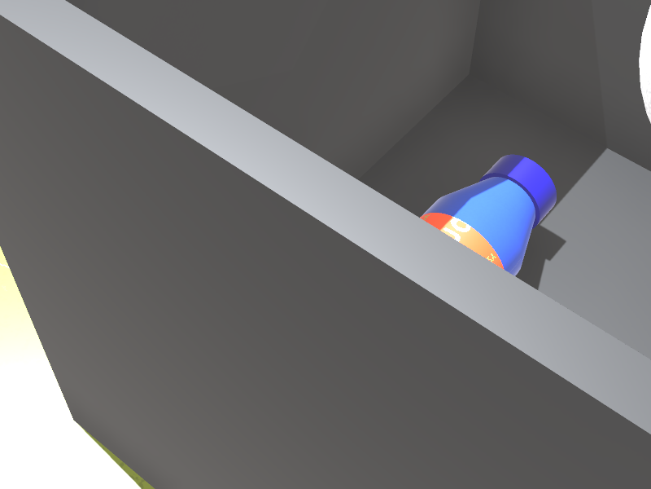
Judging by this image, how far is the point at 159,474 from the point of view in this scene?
1.156 ft

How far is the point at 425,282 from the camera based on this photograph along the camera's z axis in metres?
0.158

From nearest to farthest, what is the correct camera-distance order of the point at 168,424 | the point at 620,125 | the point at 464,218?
the point at 168,424
the point at 464,218
the point at 620,125

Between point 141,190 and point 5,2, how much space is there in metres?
0.045

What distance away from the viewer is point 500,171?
16.25 inches

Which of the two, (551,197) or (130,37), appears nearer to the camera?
(130,37)

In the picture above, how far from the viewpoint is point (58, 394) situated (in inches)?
15.52

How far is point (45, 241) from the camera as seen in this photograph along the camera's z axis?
0.268 metres

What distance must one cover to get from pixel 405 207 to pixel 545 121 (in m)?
0.086

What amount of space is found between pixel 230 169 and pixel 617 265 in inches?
11.43

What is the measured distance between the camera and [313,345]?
0.198 meters

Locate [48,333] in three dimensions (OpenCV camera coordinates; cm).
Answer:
(-8.9, 2.9, 32.8)

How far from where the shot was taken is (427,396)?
18.0cm

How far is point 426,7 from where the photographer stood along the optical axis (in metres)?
0.420

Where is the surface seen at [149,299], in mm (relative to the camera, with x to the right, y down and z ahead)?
(-42, 13, 244)

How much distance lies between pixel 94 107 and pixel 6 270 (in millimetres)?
255

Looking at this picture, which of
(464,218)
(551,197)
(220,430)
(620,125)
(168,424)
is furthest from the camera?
(620,125)

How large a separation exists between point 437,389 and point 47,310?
17.0 centimetres

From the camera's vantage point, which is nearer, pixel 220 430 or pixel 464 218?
pixel 220 430

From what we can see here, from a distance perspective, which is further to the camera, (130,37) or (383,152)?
(383,152)

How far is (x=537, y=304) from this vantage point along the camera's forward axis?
155mm

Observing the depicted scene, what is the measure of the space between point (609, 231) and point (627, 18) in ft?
0.295

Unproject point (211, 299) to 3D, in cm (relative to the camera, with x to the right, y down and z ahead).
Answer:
(-2.4, 1.2, 21.8)
